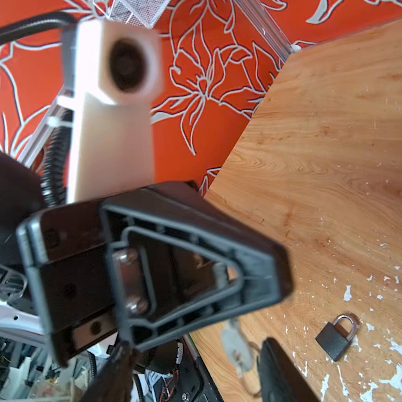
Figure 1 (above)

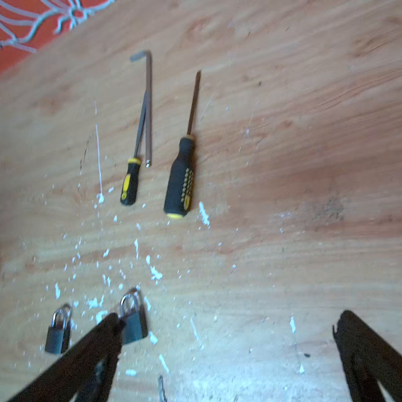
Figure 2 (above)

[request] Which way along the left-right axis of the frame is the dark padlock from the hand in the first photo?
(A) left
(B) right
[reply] B
